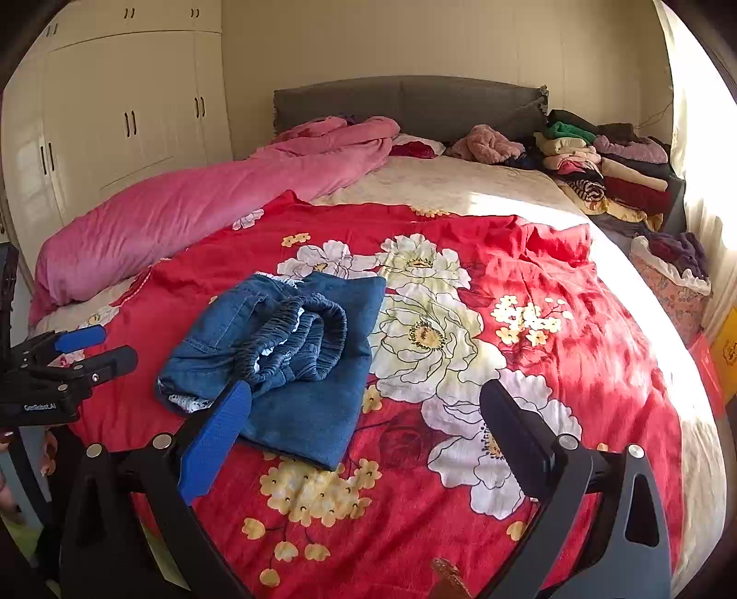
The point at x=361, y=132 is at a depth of 133.0 cm.
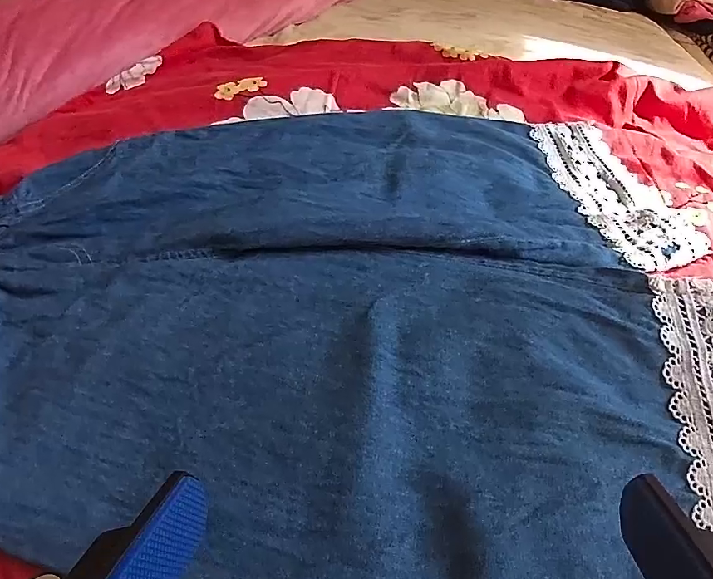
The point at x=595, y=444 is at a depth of 18.7 cm.
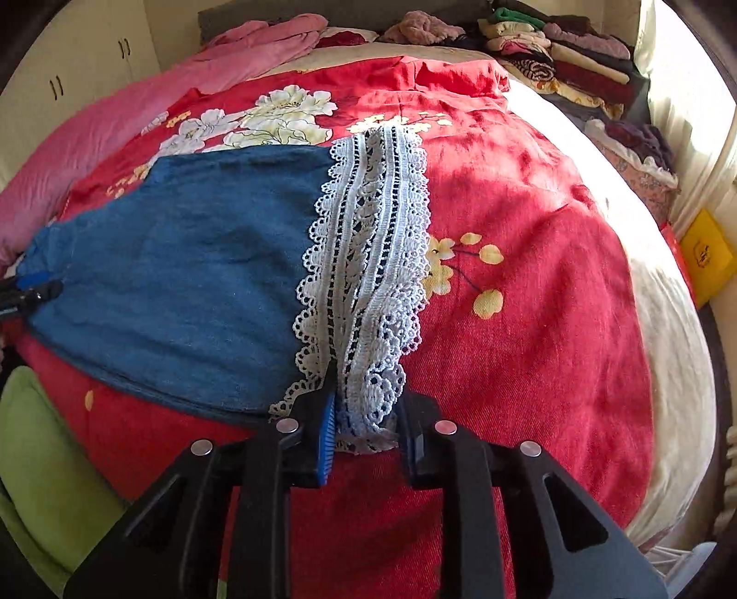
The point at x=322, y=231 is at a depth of 16.0 cm.
